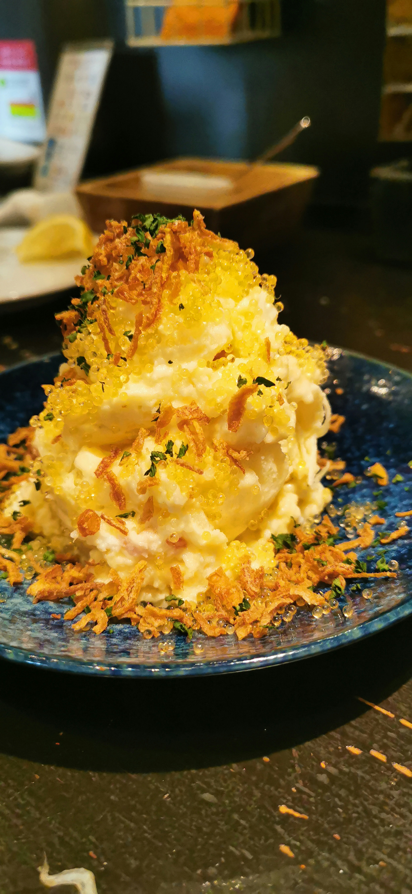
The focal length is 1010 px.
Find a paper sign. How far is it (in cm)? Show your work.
Location: (71, 114)
Endpoints: (52, 191), (89, 46)
Apparent span = sqrt((89 - 52)**2 + (191 - 46)**2) = 150 px
True span ~ 11.0 cm
Depth = focal length * true span / apparent span = 1010 * 11.0 / 150 = 74.1 cm
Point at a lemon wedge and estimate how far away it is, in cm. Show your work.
Location: (56, 240)
Endpoints: (16, 248), (91, 232)
Apparent span = sqrt((91 - 16)**2 + (248 - 232)**2) = 77 px
True span ~ 4.6 cm
Depth = focal length * true span / apparent span = 1010 * 4.6 / 77 = 60.3 cm
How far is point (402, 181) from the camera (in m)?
0.64
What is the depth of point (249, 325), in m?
0.37
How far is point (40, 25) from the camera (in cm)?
86.6
